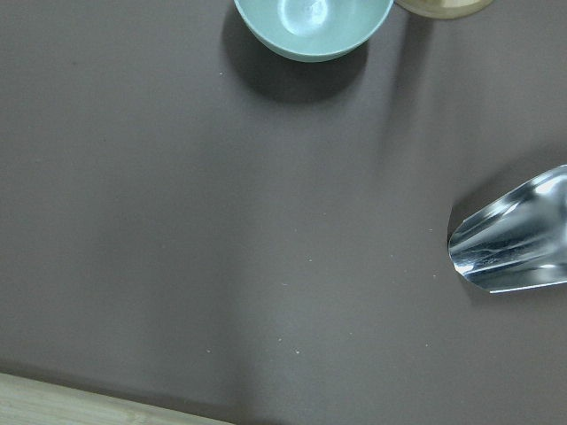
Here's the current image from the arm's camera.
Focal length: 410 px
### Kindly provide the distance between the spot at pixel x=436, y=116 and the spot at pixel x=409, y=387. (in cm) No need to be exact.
25 centimeters

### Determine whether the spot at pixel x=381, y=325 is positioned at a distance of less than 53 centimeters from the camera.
Yes

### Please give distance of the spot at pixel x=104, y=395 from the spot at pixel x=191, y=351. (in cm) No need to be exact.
8 centimeters

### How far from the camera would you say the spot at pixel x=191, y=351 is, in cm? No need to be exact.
37 centimeters

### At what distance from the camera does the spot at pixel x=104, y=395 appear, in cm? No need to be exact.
36 centimeters

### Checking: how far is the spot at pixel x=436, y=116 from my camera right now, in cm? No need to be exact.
38 centimeters

